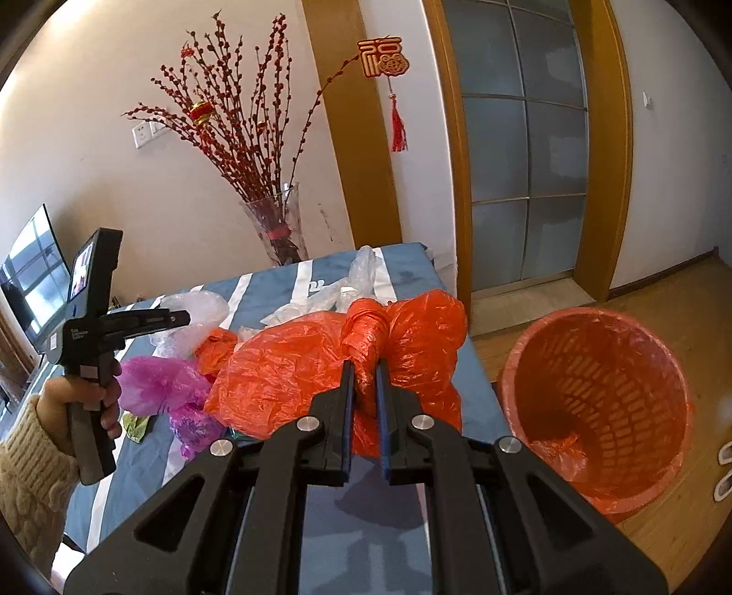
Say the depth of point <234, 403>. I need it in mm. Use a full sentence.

Point <234, 403> is at a depth of 126 mm.

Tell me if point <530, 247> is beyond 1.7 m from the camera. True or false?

false

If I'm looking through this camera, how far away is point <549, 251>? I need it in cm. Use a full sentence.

Point <549, 251> is at a depth of 137.8 cm.

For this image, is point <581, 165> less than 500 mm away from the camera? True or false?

false

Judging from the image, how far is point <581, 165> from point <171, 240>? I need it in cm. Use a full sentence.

As the crow flies, point <581, 165> to point <171, 240> is 199.0 cm.

